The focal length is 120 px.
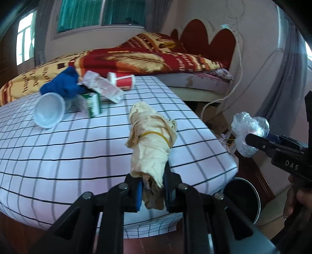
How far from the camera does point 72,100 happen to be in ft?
0.77

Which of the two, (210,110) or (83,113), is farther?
(210,110)

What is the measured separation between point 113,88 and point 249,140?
30.1 centimetres

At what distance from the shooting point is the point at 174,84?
0.67 m

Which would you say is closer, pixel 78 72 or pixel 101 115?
pixel 101 115

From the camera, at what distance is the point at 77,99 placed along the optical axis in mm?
240

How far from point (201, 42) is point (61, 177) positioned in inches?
58.93

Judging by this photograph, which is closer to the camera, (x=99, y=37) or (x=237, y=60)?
(x=237, y=60)

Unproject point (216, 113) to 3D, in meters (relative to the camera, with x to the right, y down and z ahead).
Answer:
(0.582, -0.182, 0.964)

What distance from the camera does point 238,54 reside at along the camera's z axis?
2.042 feet

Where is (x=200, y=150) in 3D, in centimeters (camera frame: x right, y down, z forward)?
(8.7, 3.2, 20.5)

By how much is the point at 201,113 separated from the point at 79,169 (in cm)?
101.4

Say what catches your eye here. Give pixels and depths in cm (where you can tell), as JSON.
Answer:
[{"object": "blue cloth", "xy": [62, 84], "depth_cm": 19.1}, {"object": "white plastic cup", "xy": [49, 110]}, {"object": "clear wrapper", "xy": [105, 88]}, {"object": "bed", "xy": [137, 59], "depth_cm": 52.8}, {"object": "yellow rubber band", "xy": [151, 132]}, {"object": "round dark bin", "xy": [243, 197], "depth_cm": 38.0}]

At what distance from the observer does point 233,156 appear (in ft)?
2.43

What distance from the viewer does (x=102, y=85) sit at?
0.769 ft

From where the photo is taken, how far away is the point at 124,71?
0.51 metres

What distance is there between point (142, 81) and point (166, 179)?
454 mm

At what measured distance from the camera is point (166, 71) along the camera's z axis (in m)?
0.58
